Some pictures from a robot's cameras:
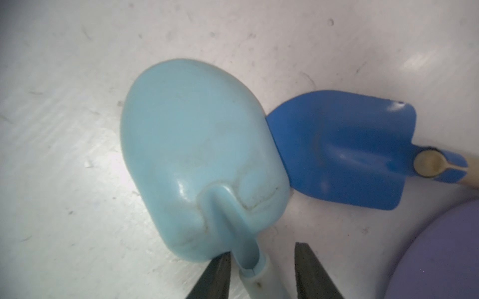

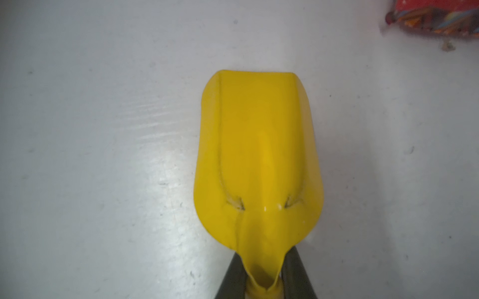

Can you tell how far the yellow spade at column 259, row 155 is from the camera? 2.9 inches.
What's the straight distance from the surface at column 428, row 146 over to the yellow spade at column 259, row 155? 4.9 inches.
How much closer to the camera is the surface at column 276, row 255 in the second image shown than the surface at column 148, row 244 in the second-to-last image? 0.9 inches.
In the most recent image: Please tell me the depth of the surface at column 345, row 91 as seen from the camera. 4.4 inches.
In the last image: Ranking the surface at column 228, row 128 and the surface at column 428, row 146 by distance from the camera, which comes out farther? The surface at column 428, row 146.
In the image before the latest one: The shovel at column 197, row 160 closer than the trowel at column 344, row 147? Yes.
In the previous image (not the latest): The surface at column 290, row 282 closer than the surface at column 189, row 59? No.
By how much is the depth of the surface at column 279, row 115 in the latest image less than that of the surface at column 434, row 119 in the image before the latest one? 1.2 inches.
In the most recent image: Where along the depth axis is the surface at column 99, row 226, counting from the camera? 3.8 inches.
